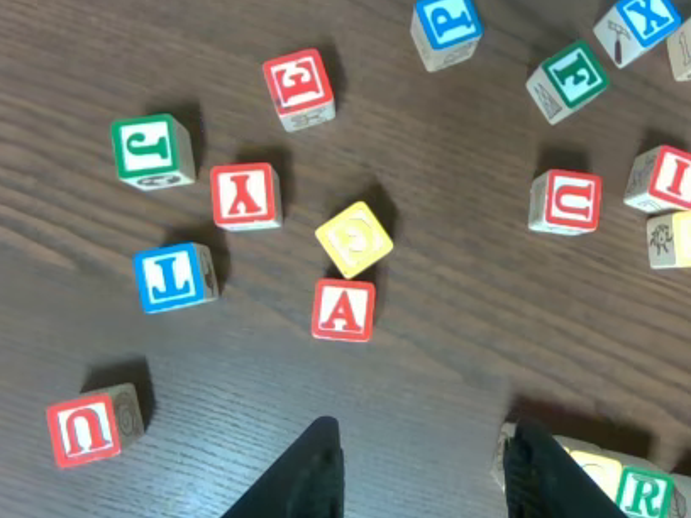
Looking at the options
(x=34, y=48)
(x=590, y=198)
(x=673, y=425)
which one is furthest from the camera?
(x=34, y=48)

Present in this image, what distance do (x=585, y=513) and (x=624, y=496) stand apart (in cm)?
26.5

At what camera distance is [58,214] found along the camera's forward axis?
32.2 cm

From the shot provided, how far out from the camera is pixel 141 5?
12.87 inches

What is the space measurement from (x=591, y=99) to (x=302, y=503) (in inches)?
11.38

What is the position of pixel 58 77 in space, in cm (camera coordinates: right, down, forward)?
(-15.7, -10.1, 32.6)

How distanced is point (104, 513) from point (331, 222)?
7.81 inches

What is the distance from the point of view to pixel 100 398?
28.6cm

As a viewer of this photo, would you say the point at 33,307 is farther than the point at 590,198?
Yes

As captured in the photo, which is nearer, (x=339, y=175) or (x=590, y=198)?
(x=590, y=198)

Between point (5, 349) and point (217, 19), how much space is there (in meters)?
0.214

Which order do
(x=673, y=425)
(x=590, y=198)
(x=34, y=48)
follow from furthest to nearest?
(x=34, y=48) → (x=673, y=425) → (x=590, y=198)

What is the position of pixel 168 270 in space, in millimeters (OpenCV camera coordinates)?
(-86, 5, 287)

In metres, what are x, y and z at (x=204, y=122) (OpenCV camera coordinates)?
(-0.078, -0.077, 0.322)

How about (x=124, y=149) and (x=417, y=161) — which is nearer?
(x=124, y=149)

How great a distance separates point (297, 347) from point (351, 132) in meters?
0.126

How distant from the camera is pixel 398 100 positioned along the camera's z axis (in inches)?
12.57

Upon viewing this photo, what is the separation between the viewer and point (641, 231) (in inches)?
12.23

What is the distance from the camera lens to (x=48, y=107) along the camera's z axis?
32.5 cm

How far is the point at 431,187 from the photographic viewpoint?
12.44 inches

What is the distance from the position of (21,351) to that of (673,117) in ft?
1.303

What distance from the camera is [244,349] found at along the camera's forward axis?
315mm

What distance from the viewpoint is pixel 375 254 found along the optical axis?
28.5 centimetres
